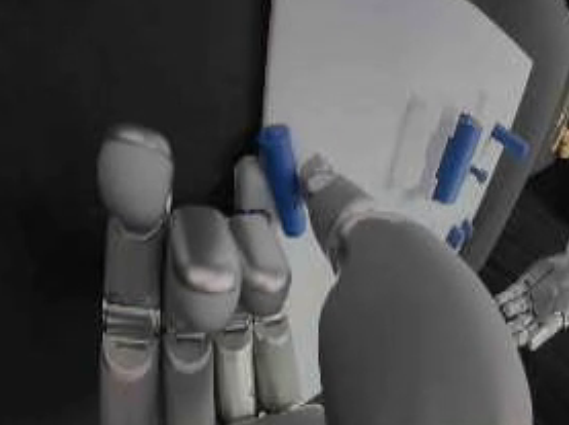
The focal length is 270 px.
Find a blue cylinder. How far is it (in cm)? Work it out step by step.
Pixel: (278, 163)
Endpoints: (271, 125), (292, 234)
Span in the image = √((292 - 271)² + (234 - 125)²) = 111 px
True span ≈ 5.2 cm
Distance from the camera = focal length · true span / span in the image = 270 · 5.2 / 111 = 12.6 cm
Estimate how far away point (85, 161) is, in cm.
9.0
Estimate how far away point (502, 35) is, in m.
0.193
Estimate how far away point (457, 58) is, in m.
0.173
